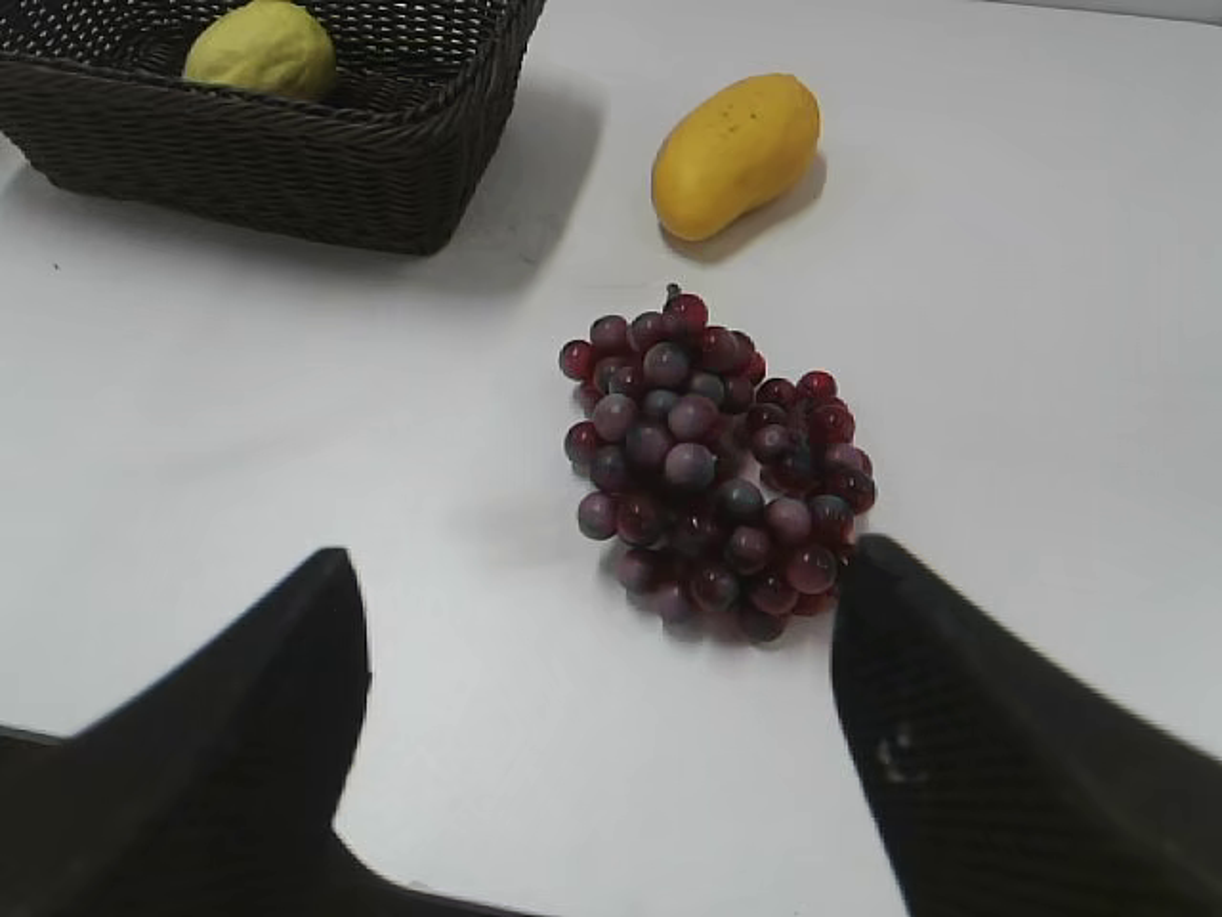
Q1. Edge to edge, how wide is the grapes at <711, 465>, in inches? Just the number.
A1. 4.4

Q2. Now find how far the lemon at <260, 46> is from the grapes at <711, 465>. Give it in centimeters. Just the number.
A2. 34.8

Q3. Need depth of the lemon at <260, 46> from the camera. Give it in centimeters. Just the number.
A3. 49.7

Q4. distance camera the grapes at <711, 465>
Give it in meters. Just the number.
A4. 0.332

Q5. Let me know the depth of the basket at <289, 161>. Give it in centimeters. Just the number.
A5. 43.7

